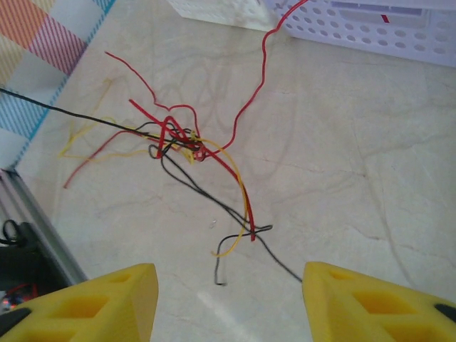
Measure the gap from the fingertips to the white basket at 418,33. (Unit: inches) Digits only. 9.4
